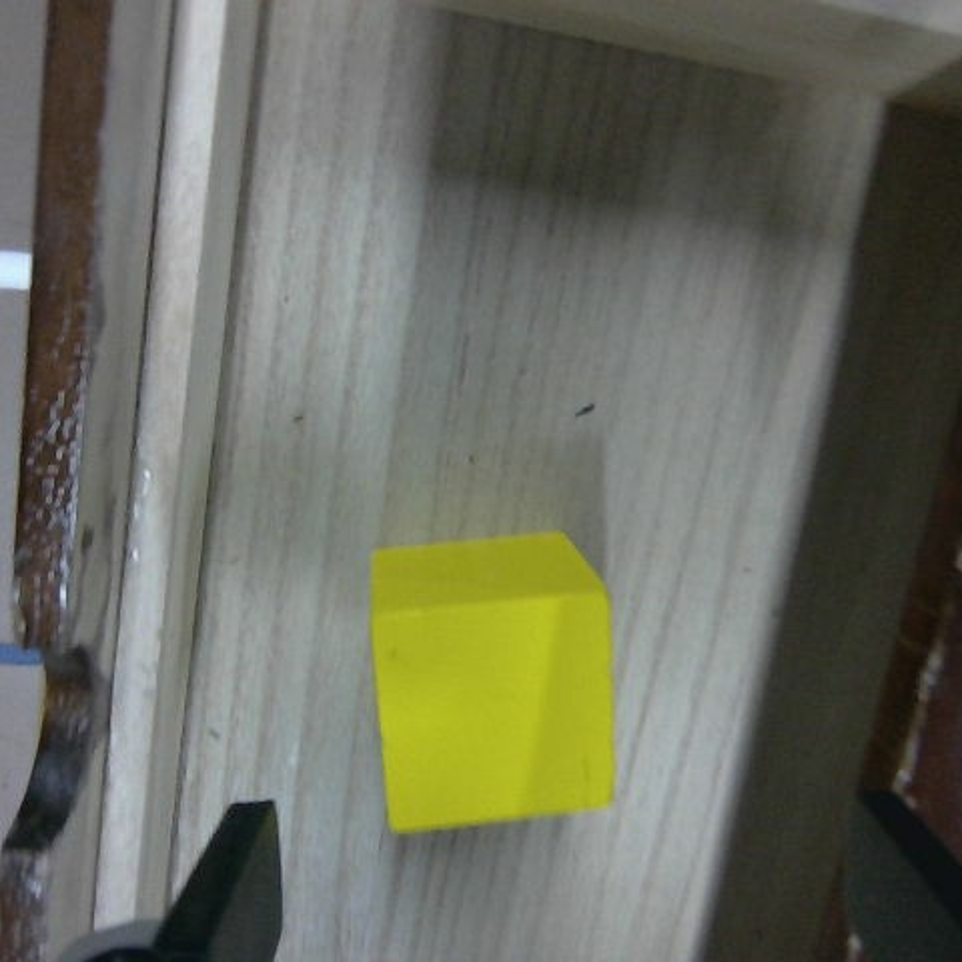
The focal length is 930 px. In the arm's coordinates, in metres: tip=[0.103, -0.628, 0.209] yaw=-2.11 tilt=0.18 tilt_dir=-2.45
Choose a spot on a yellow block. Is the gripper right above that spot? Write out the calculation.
Yellow block: pixel (490, 630)
Going straight down, the gripper lands at: (515, 730)
Offset right in the picture ~ -0.004 m
Offset up in the picture ~ 0.023 m
Picture right, in the arm's axes = (cos(yaw), sin(yaw)) = (cos(-2.11), sin(-2.11)) = (-0.513, -0.858)
Picture up, in the arm's axes = (-sin(yaw), cos(yaw)) = (0.858, -0.513)
Move = offset right * picture right + offset up * picture up = -0.004 * (-0.513, -0.858) + 0.023 * (0.858, -0.513) = (0.022, -0.008) m
Goal = tip + move = (0.103, -0.628) + (0.022, -0.008) = (0.125, -0.636) m
Length of the move = sqrt(0.022**2 + (-0.008)**2) = 0.023 m
Lined up (within 0.02 m)? 0.023 >= 0.02, so no
